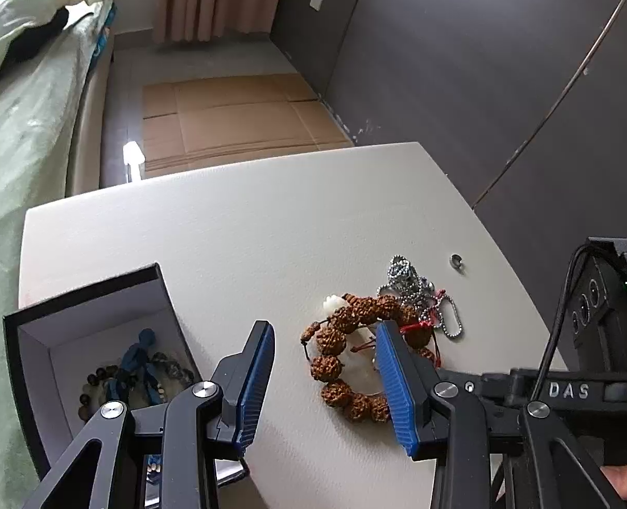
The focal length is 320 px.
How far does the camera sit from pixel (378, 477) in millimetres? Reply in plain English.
The estimated depth of pixel (378, 477) from the camera is 164 mm.
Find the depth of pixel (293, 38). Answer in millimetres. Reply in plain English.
Pixel (293, 38) has a depth from the camera of 1191 mm.
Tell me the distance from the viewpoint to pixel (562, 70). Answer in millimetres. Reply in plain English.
Pixel (562, 70) has a depth from the camera of 378 mm.
